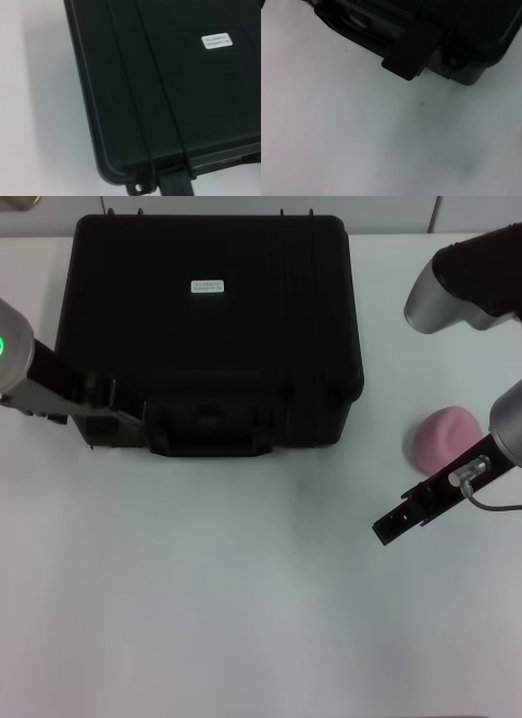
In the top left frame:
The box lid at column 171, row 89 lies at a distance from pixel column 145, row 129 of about 4 cm.
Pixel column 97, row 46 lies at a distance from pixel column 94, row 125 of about 7 cm.
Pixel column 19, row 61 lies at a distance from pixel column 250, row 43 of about 24 cm.
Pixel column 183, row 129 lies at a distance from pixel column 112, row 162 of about 5 cm.
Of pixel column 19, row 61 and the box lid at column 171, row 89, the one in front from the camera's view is the box lid at column 171, row 89.
